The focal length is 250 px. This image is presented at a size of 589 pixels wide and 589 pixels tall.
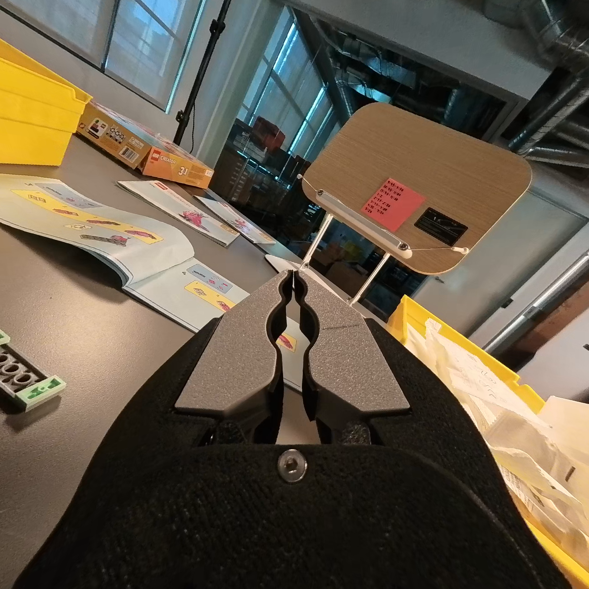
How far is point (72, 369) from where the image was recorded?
0.468 ft

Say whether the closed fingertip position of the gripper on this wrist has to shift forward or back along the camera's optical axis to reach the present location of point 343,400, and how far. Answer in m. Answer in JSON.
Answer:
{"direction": "back", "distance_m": 0.087}

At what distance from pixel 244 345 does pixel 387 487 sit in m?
0.054

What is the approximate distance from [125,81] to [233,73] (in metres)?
1.173

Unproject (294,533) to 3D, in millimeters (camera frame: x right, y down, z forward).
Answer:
(0, 40, 42)

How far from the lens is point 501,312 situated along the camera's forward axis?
3442 millimetres

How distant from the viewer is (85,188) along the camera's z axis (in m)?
0.330

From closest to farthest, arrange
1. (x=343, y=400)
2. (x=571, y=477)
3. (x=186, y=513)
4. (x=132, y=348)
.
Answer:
(x=186, y=513), (x=343, y=400), (x=132, y=348), (x=571, y=477)

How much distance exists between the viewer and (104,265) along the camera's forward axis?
0.229m

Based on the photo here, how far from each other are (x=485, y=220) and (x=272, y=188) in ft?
14.713

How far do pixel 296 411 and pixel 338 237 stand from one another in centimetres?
444.2

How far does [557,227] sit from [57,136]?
4598 millimetres

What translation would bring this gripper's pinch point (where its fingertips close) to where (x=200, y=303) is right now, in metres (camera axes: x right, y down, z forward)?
(-0.099, 0.023, 0.108)

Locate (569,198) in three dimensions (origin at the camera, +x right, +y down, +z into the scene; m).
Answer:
(3.289, -1.144, 2.958)

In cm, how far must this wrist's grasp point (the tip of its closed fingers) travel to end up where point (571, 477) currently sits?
29.1

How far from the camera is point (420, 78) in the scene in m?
3.069

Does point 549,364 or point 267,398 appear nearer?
point 267,398

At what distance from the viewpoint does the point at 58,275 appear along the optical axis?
0.191m

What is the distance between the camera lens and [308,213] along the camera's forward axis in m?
4.596

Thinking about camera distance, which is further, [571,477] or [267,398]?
[571,477]

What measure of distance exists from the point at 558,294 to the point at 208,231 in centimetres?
308.7

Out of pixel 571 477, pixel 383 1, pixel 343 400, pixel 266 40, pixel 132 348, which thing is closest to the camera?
pixel 343 400

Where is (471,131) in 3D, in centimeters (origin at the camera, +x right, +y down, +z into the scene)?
(247.4, -228.1, 345.1)

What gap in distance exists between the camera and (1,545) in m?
0.086

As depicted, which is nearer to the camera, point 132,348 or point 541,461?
point 132,348

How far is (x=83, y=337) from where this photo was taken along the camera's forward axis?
0.162m

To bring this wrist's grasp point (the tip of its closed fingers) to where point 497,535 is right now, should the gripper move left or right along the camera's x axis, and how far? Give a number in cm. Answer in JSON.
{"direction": "right", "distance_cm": 3.4}
